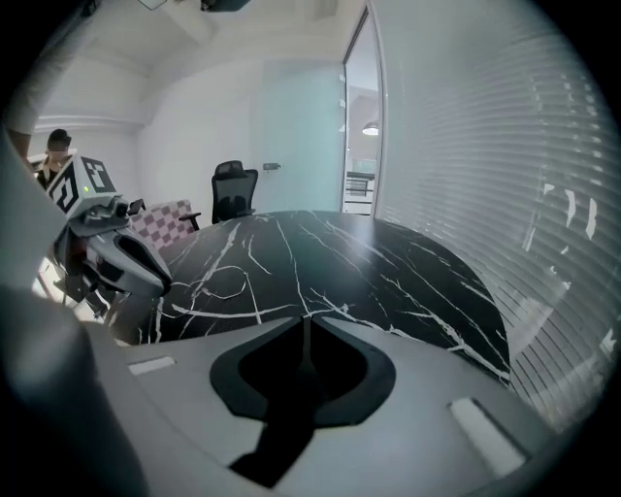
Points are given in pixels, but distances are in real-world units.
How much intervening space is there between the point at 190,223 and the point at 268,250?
1375 millimetres

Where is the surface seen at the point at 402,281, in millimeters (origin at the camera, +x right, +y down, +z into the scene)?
(153, 60, 221)

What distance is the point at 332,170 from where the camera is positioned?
1554 millimetres

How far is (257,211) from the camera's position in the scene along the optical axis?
1710 mm

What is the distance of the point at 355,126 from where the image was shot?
2356 millimetres

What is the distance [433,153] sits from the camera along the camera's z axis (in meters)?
0.374

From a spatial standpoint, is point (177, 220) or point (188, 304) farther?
point (177, 220)

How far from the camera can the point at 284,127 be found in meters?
1.335

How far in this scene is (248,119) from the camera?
1270 mm

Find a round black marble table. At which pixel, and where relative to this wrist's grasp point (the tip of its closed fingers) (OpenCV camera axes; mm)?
(388, 271), offset (148, -6, 141)

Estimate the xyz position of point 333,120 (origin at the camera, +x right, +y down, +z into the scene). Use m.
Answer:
(0.242, -1.374, 1.320)

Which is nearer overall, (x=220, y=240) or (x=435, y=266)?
(x=435, y=266)

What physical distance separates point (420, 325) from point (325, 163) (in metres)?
1.715

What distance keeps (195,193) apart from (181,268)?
198.6cm

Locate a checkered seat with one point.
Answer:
[166, 216]

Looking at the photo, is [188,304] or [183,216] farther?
[183,216]

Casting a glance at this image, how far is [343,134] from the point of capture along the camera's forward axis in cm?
138.9

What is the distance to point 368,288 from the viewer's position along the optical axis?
20.9 cm

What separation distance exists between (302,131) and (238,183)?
0.892 meters

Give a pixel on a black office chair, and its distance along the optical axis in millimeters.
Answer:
(234, 194), 1343 millimeters
